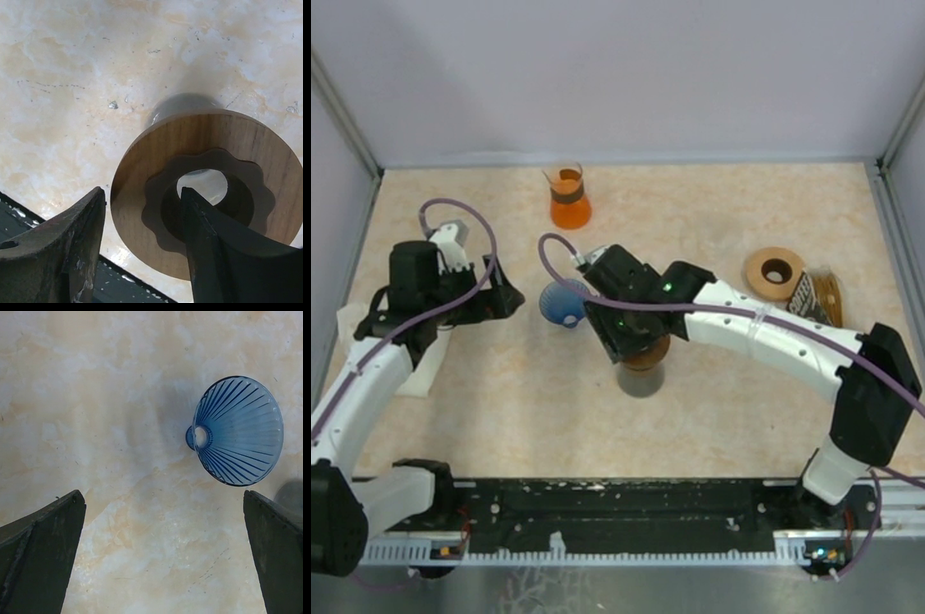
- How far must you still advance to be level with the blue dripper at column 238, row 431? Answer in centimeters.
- 12.4 cm.
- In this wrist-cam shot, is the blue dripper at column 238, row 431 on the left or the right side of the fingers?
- Right.
